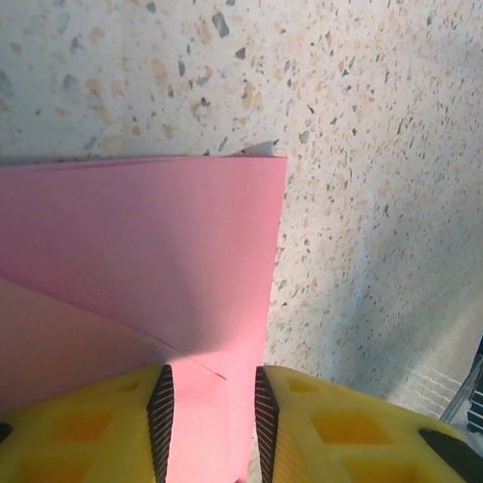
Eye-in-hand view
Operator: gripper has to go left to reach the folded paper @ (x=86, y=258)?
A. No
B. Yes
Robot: B
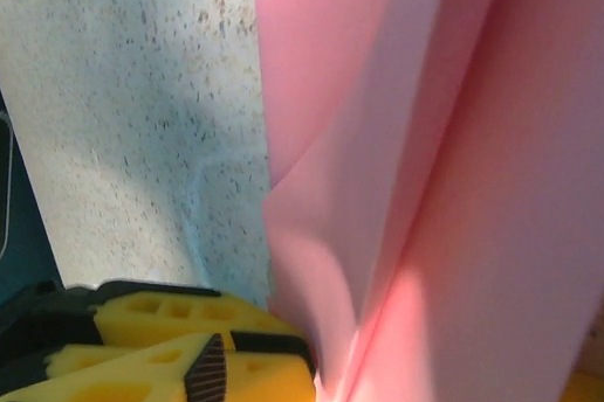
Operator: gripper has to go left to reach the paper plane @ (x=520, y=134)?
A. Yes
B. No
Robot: B
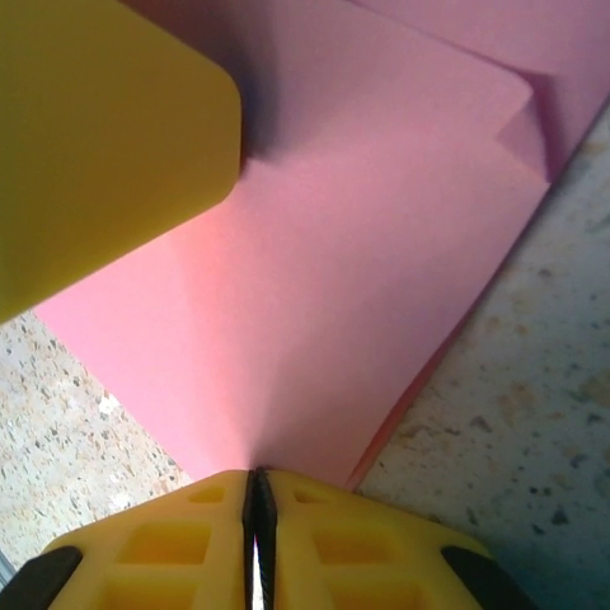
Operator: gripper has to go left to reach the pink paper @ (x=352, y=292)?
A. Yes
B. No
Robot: B
